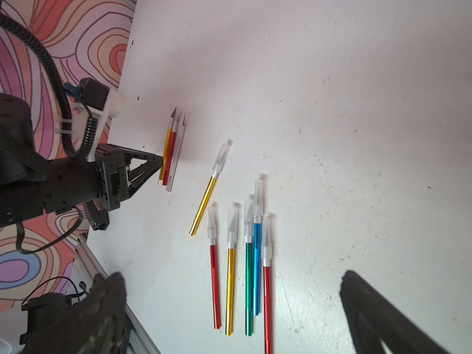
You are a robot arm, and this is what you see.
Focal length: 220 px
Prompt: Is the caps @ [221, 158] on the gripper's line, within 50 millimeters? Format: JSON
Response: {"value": false}

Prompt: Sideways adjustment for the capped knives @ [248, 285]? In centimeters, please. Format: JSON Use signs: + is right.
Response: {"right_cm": 1.5}

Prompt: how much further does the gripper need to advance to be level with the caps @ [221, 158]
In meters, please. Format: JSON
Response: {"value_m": 0.235}

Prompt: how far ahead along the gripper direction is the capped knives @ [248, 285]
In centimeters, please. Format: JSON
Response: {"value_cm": 11.0}

